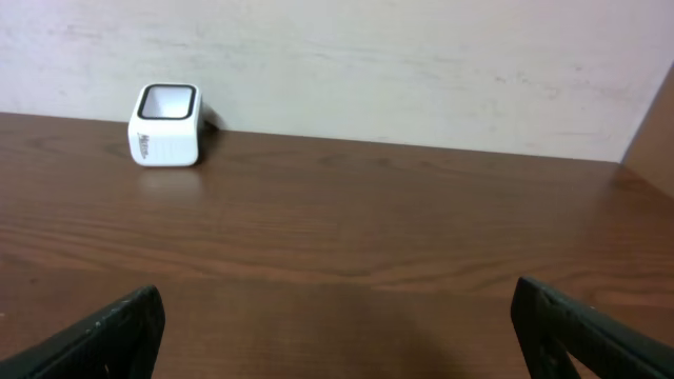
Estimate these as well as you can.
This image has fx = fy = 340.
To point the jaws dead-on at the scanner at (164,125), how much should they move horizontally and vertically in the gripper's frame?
The sideways and vertical offset from the gripper's axis to the scanner at (164,125) is 22.8 cm to the left and 4.1 cm down.

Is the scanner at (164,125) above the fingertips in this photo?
Yes.

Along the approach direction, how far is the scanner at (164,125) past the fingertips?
Along where the gripper points, the separation between its tips and the scanner at (164,125) is 37.2 cm.

